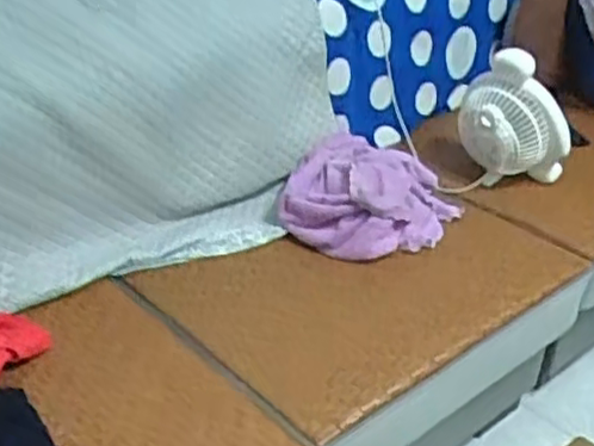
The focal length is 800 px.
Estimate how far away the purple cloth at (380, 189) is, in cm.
157.6
